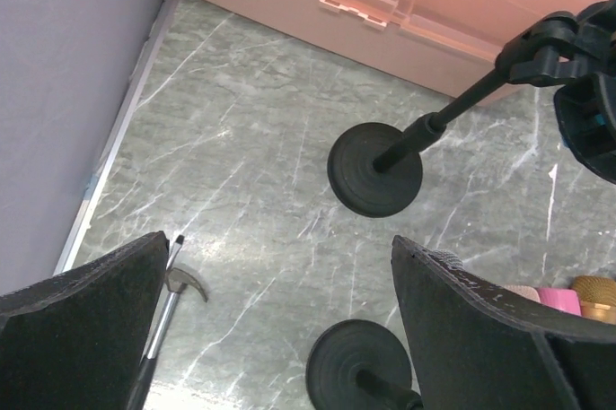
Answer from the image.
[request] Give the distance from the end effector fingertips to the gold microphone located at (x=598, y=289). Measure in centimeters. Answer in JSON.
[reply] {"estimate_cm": 43.7}
